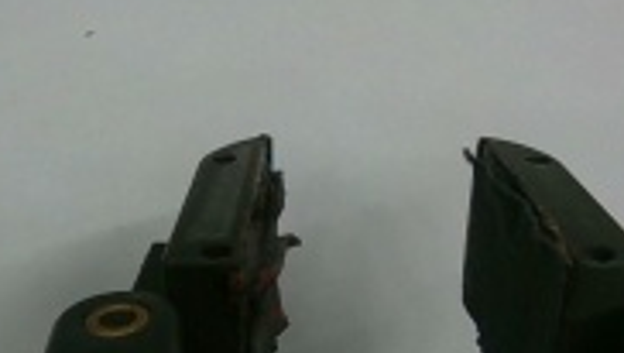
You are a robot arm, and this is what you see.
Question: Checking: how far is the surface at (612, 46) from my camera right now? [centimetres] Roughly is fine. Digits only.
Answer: 18

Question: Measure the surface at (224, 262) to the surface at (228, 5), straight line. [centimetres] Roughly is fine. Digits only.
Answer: 11

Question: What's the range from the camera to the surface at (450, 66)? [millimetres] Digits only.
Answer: 173

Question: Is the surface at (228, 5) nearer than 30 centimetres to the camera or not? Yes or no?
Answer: Yes.

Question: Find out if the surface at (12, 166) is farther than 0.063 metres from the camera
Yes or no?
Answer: Yes.

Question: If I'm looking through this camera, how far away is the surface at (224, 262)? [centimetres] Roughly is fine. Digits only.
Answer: 8

